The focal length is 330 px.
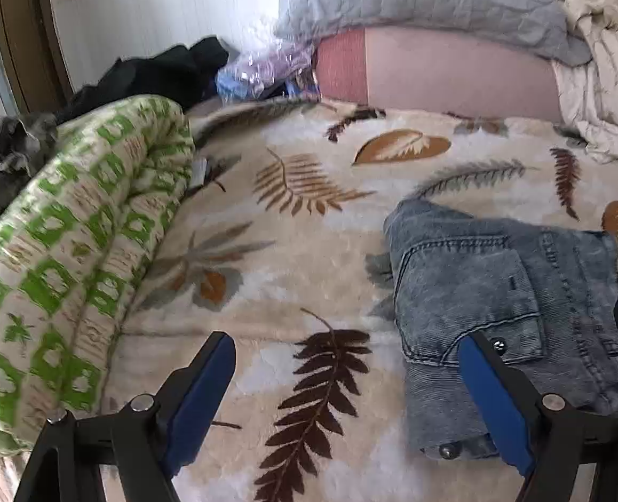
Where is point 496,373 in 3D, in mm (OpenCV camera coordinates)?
(55, 37, 81)

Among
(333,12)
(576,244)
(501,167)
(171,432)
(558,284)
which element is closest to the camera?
(171,432)

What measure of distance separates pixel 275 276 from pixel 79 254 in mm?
193

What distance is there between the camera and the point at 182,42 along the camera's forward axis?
776 millimetres

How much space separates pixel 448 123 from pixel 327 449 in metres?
0.569

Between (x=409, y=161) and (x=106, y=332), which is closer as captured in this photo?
(x=106, y=332)

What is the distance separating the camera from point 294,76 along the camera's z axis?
1.973 ft

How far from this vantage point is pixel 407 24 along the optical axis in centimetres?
50.2

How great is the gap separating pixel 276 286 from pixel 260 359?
80mm

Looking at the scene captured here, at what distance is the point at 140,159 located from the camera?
0.346 meters

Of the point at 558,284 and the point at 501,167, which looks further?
the point at 501,167

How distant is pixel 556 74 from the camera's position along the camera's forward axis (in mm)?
460

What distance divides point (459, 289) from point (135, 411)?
222mm

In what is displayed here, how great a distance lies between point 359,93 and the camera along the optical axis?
0.577 m

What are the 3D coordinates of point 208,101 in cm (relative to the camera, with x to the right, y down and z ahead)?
(-21.9, -31.2, 61.9)

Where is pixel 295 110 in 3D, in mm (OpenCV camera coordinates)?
(-29, -256, 561)

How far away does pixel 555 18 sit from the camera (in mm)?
378

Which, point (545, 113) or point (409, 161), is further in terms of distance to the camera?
point (545, 113)

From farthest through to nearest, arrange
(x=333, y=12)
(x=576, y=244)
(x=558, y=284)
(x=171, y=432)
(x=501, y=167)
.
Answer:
(x=333, y=12) → (x=501, y=167) → (x=576, y=244) → (x=558, y=284) → (x=171, y=432)

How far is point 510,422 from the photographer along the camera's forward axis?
0.217 feet

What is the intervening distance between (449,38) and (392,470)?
0.684 meters

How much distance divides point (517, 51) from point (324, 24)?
0.397 meters

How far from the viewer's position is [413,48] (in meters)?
0.518
